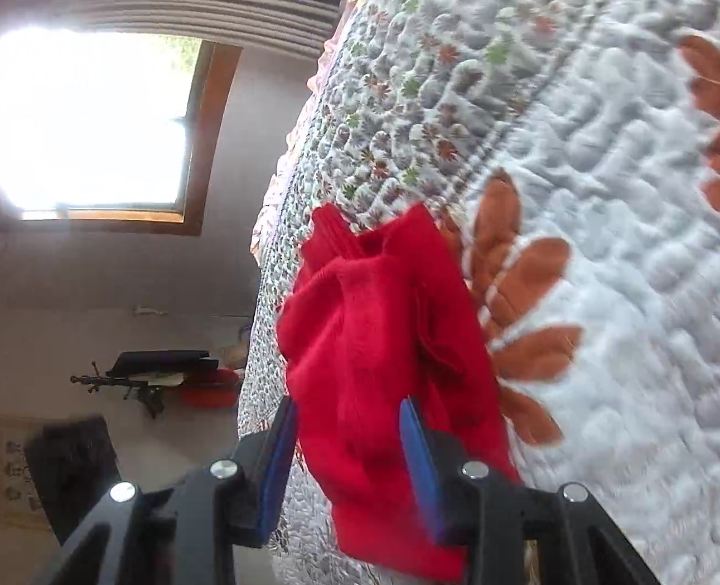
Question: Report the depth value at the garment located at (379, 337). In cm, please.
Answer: Roughly 19.6 centimetres from the viewpoint.

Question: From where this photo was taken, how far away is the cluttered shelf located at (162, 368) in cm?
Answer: 199.0 centimetres, roughly.

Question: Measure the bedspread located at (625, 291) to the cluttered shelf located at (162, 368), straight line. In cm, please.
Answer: Around 242.1 centimetres, point to point.

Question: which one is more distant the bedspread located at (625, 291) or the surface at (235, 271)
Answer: The surface at (235, 271) sits farther back.

